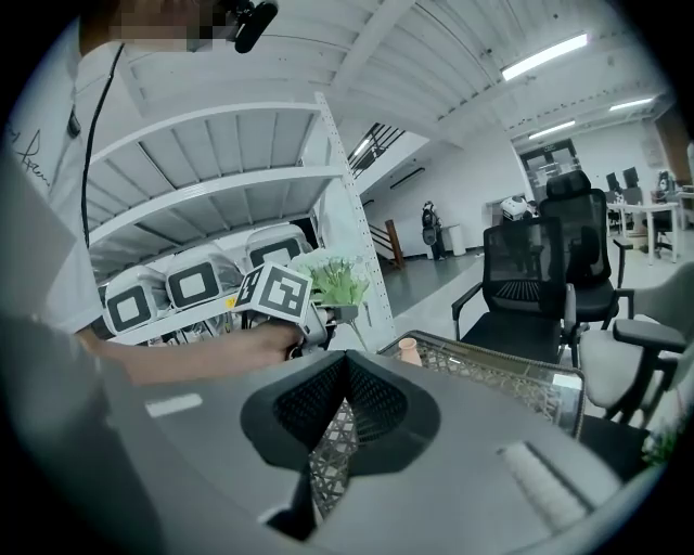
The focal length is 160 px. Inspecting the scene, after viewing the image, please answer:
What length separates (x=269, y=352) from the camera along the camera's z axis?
0.589ft

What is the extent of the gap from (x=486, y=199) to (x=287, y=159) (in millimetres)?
3701

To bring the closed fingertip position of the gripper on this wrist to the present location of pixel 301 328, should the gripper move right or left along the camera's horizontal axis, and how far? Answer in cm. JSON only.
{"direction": "left", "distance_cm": 4.8}

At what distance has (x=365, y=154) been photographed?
3976 mm

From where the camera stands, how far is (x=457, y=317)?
728 mm

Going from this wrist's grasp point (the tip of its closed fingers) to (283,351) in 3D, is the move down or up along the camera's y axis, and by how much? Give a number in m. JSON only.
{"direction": "down", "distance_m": 0.050}

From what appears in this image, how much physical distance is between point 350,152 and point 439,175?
8.456 feet

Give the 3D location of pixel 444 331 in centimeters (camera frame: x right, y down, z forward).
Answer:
(92.4, 56.7, 140.2)

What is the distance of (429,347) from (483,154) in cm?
403.4

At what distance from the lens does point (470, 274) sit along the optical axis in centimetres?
210.8

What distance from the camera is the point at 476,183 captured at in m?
2.662

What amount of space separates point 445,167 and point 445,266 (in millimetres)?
2308

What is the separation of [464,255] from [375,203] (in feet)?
10.194

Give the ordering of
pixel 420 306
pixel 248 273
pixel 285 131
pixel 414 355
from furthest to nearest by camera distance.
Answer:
pixel 420 306, pixel 285 131, pixel 414 355, pixel 248 273

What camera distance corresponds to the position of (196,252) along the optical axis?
0.526m

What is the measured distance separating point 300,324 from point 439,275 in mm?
2791

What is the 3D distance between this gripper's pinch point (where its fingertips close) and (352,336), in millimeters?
806

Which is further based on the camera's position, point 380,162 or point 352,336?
point 380,162

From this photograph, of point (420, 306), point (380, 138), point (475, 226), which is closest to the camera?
point (420, 306)

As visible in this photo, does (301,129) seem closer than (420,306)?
Yes

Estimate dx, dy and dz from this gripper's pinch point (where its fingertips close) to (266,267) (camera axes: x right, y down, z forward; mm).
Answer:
(-91, -59, 78)

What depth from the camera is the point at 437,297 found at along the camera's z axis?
1.779m

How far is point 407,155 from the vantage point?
289.1 centimetres

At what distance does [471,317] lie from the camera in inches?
53.85

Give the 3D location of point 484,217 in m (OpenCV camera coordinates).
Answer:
(2.847, -1.153, 2.764)

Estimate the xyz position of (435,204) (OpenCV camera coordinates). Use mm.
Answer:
(2117, -1653, 3548)
